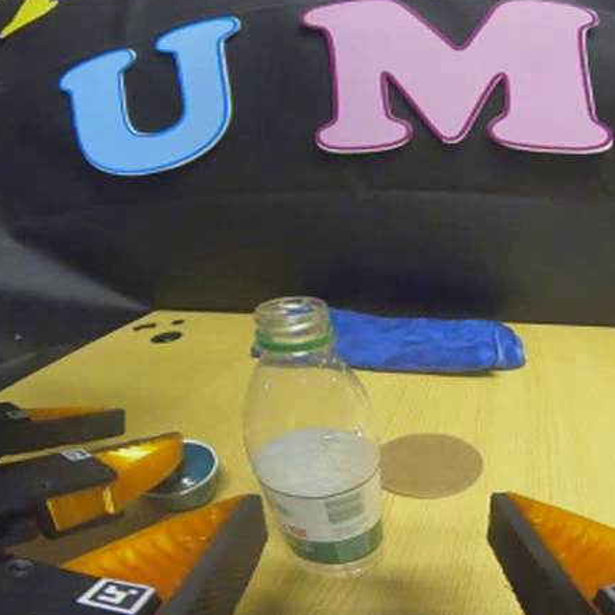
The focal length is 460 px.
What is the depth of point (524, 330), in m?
0.709
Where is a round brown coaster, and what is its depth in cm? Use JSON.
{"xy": [433, 462], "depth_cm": 42.9}
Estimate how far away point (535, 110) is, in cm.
50.9
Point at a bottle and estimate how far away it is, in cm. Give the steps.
Position in the image: (308, 431)
Opposite edges: (247, 453), (370, 424)
Span in the image = √((370 − 247)² + (453 − 424)²) = 126 px
Actual span ≈ 6.3 cm
Depth = focal length × actual span / span in the image = 460 × 6.3 / 126 = 23.0 cm
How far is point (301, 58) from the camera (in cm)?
52.2
